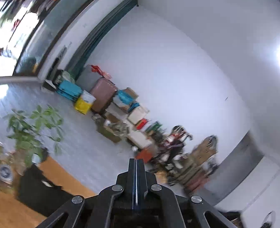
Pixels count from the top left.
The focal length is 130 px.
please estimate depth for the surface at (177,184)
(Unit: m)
Maybe 2.524 m.
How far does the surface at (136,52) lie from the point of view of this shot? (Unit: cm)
Roughly 262.1 cm from the viewpoint.
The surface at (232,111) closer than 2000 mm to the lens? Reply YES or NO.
NO.
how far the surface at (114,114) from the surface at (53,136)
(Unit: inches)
Somewhere around 49.6 in.
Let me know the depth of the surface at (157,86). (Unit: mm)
Looks like 2690 mm.
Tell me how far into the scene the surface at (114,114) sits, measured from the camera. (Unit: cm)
Somewhere near 236.1 cm.
